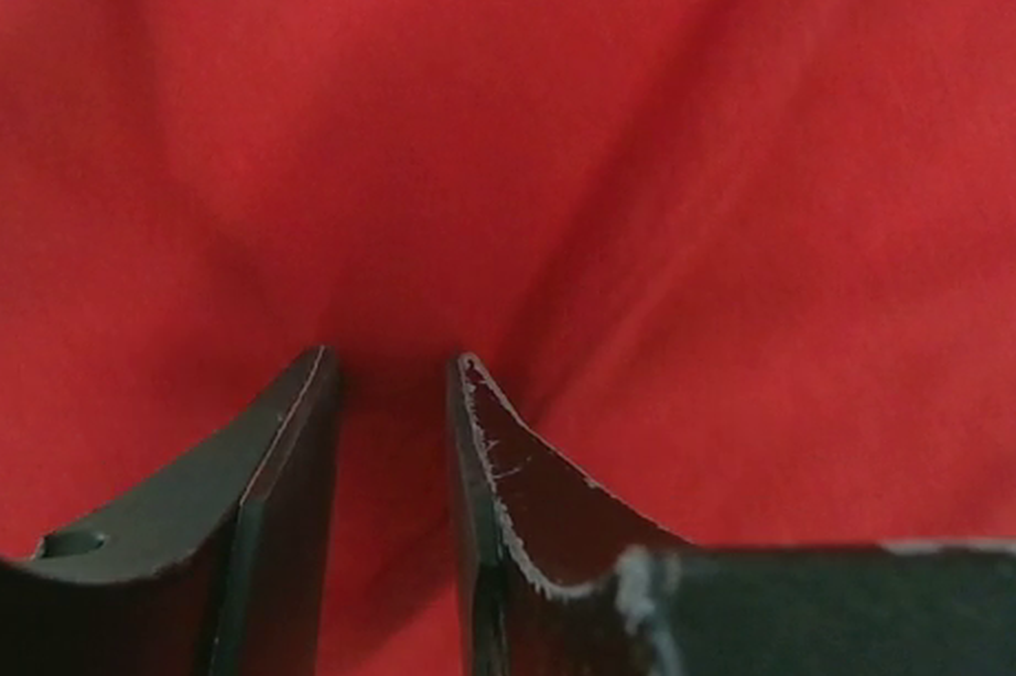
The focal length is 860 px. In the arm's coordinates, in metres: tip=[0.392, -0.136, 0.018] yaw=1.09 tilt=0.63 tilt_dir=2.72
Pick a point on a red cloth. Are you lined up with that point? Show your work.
Red cloth: pixel (646, 47)
Going straight down, the gripper lands at: (392, 354)
Error right in the image ≈ 0.043 m
Error up in the image ≈ 0.054 m
Image right, in the arm's axes = (cos(yaw), sin(yaw)) = (cos(1.09), sin(1.09)) = (0.462, 0.887)
Image up, in the arm's axes = (-sin(yaw), cos(yaw)) = (-0.887, 0.462)
Move = error right × image right + error up × image up = 0.043 × (0.462, 0.887) + 0.054 × (-0.887, 0.462) = (-0.028, 0.063) m
Target = tip + move = (0.392, -0.136) + (-0.028, 0.063) = (0.364, -0.073) m
Length of the move = √((-0.028)² + 0.063²) = 0.069 m
Lined up (within 0.02 m)? 0.069 ≥ 0.02, so no
